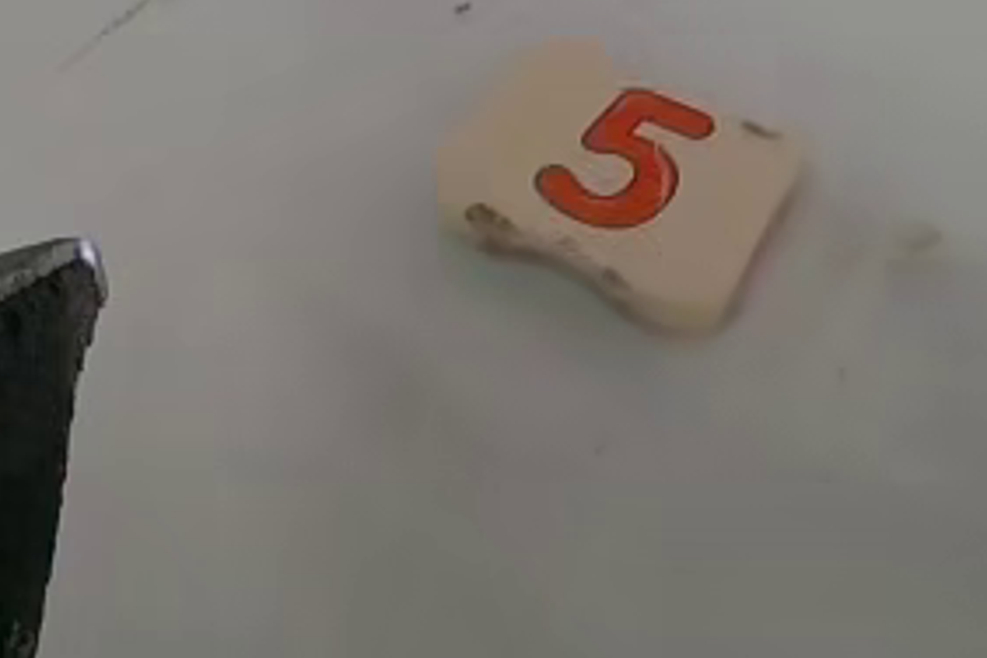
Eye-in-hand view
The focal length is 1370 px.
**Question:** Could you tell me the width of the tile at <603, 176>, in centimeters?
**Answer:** About 3.5 centimeters

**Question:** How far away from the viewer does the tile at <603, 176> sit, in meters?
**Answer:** About 0.149 meters

